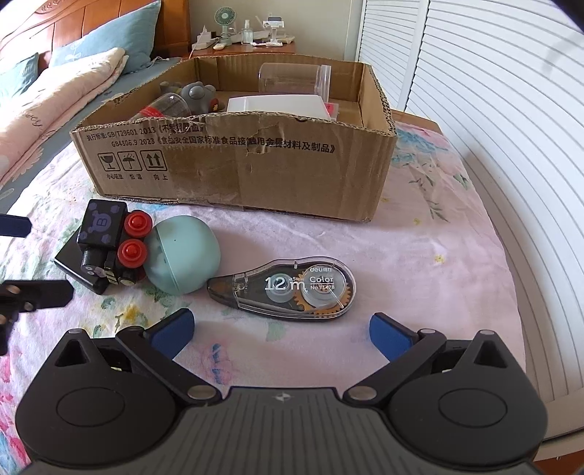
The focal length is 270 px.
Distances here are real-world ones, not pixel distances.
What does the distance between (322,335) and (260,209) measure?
0.353 feet

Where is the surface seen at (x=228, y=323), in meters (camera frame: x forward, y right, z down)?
(0.151, -0.031, 0.042)

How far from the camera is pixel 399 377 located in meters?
0.061

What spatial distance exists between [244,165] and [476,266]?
186 mm

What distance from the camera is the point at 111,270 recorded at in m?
0.141

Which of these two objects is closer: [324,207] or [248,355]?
[248,355]

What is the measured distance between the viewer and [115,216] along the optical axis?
15.3 centimetres

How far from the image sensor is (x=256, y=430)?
4.5cm

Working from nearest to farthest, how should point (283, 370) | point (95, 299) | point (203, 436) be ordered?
point (203, 436) < point (283, 370) < point (95, 299)

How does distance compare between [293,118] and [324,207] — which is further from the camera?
[324,207]

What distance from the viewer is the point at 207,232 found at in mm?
170

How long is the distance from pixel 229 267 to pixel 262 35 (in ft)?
4.272

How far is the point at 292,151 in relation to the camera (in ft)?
0.516

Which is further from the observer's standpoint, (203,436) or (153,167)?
(153,167)

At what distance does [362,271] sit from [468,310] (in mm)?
80

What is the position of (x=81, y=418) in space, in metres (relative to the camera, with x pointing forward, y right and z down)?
(0.037, -0.043, 0.036)

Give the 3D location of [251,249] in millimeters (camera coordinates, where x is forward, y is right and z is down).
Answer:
(184, -21, -1)

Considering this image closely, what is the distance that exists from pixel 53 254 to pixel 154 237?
12.1cm

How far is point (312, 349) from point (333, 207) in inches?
3.82

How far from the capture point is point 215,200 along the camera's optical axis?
201mm

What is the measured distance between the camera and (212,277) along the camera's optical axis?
159 millimetres

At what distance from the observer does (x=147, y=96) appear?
0.246 m

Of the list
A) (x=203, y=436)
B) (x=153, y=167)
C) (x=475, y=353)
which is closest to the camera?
(x=203, y=436)
